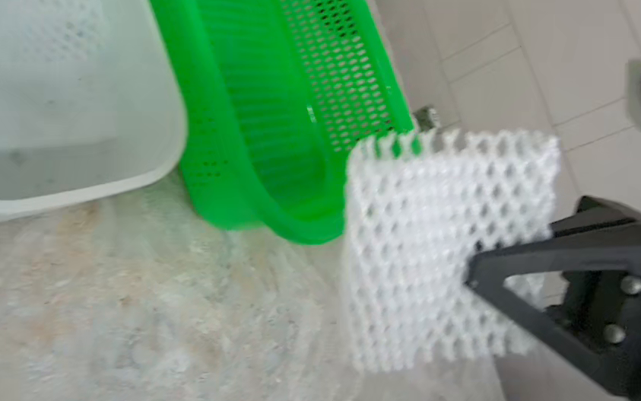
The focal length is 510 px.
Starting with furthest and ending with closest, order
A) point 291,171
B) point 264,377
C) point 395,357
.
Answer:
point 291,171
point 264,377
point 395,357

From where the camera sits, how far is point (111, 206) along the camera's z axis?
33.7cm

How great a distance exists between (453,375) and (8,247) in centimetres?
50.1

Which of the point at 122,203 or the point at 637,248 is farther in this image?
the point at 122,203

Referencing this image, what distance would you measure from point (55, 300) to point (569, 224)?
0.274 meters

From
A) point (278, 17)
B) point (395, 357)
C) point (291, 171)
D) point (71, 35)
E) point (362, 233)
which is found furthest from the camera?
point (278, 17)

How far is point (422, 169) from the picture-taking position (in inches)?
8.10

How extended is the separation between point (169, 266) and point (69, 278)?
7.0 cm

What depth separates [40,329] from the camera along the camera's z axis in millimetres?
285

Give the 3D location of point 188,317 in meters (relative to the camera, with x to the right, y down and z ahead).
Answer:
(-0.092, 0.074, 0.361)

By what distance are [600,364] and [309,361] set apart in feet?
0.844

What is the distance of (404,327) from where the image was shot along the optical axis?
0.227 meters

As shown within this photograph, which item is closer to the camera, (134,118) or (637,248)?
(637,248)

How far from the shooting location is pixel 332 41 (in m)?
0.524

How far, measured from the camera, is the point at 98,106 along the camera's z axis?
346 millimetres

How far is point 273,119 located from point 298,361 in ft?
0.675

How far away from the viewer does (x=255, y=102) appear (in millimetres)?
475

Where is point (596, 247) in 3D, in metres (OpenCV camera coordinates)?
(0.114, 0.018, 0.215)

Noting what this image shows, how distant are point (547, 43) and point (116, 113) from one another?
59.9cm

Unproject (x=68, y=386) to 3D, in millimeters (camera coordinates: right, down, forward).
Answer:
(-139, 94, 289)

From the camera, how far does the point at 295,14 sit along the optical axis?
541 mm

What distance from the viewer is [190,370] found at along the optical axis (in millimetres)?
352

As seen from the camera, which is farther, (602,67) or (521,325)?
(602,67)
